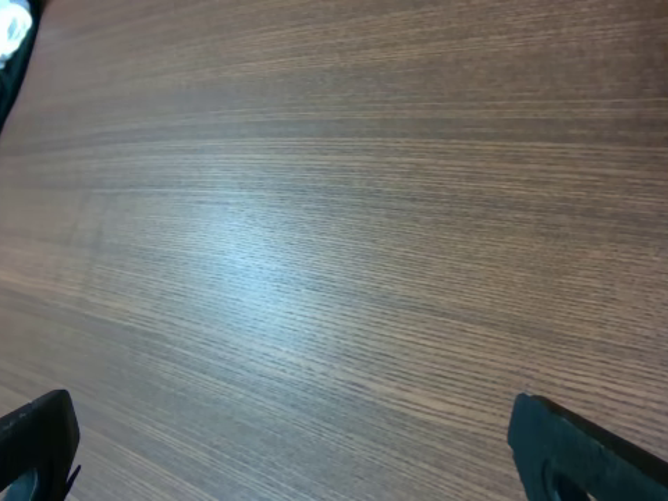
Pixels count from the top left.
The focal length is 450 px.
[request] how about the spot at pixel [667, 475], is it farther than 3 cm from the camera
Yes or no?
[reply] yes
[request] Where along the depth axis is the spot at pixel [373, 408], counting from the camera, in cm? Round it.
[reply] 24 cm
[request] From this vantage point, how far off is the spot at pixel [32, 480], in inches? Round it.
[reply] 3 in
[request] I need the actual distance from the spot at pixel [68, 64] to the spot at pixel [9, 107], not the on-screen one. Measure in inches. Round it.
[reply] 4 in
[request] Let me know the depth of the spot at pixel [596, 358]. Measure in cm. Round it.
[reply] 21 cm
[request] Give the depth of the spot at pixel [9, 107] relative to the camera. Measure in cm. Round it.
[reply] 50 cm
